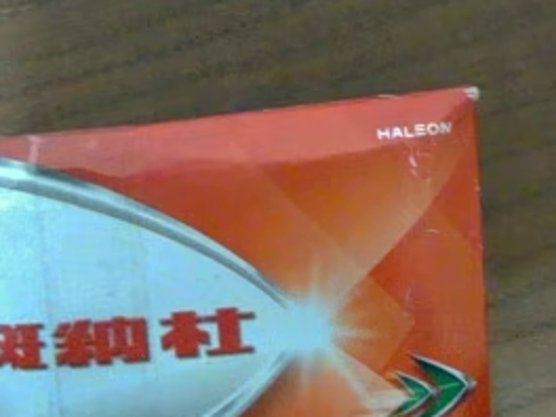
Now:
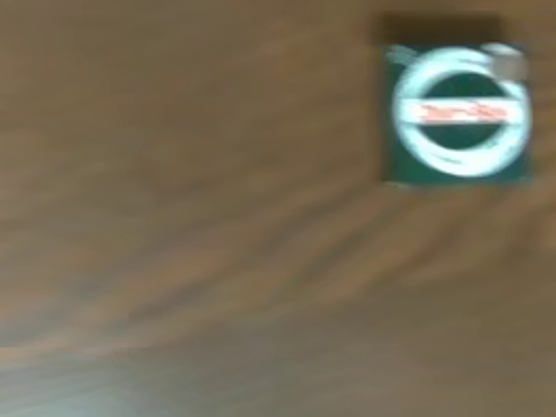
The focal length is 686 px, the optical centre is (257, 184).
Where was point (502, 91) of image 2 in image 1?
out of view
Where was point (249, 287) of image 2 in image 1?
out of view
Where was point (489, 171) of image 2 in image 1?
out of view
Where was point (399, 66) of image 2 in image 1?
out of view
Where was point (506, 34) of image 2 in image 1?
out of view
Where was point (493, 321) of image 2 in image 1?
out of view
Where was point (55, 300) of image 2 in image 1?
out of view
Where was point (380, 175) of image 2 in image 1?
out of view
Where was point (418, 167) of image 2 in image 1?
out of view
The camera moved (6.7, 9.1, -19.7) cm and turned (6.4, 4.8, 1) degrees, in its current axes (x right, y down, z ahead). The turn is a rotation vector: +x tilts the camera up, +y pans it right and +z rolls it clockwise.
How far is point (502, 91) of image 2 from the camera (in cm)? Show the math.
Match in image 1: out of view, so can't triangulate
Depth by eye ≈ 30.3 cm
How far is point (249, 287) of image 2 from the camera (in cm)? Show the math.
Match in image 1: out of view, so can't triangulate
Depth by eye ≈ 31.8 cm
